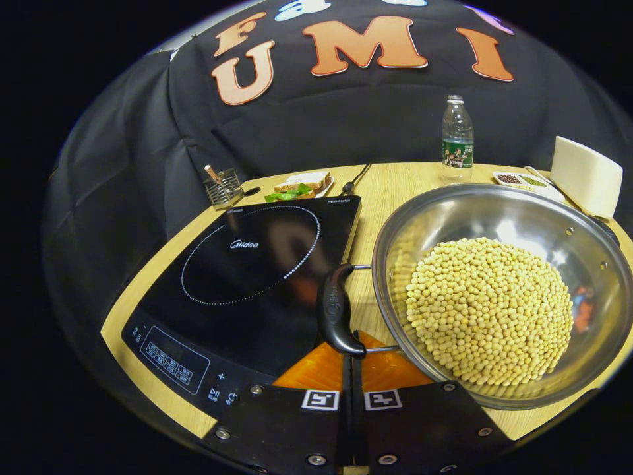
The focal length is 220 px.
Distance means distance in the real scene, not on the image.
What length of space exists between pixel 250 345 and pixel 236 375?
3.1cm

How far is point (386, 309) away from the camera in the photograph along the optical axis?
0.384 feet

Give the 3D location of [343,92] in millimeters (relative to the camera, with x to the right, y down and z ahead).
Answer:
(57, -492, 479)

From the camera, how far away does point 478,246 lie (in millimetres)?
198

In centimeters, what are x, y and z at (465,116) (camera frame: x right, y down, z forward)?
(24.9, -25.1, 23.9)

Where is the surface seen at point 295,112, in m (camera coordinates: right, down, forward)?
(-0.087, -0.461, 0.573)

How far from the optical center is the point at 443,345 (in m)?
0.12

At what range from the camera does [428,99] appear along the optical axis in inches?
16.14

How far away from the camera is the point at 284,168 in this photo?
2.459 ft

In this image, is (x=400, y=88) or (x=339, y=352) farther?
(x=400, y=88)

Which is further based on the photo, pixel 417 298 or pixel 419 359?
pixel 417 298

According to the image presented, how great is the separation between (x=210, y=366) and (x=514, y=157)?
34.62 inches

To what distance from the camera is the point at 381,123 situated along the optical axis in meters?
0.52

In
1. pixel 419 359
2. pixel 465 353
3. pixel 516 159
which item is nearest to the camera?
pixel 419 359

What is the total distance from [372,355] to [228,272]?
0.18 metres

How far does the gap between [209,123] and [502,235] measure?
103.5 centimetres

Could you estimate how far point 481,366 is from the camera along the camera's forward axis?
9.2 cm

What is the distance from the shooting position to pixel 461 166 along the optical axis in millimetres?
292

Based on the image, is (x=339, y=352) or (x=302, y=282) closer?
(x=339, y=352)

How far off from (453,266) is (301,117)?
2.140ft

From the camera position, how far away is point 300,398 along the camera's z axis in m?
0.06

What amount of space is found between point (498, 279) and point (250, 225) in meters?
0.33

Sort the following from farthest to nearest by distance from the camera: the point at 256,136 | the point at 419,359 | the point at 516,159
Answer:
the point at 256,136 > the point at 516,159 > the point at 419,359
